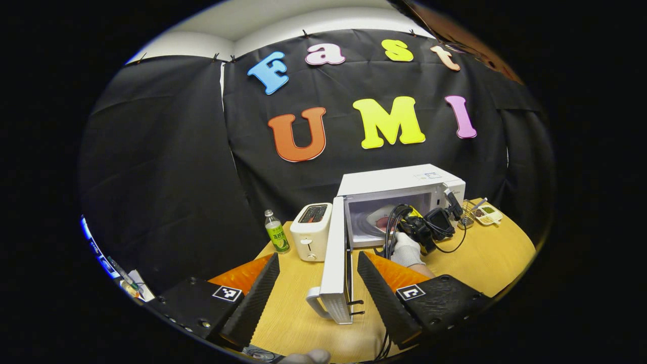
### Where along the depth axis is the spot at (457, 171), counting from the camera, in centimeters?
I'd say 67.5 cm.

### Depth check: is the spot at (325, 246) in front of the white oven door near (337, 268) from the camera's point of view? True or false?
False.

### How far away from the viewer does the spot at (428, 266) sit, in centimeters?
About 34.5 cm from the camera.

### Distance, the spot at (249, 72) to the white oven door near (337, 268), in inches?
That's roughly 43.5 in.

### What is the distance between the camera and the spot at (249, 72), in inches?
I'd say 26.3 in.

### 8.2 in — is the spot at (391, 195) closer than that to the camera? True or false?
False.

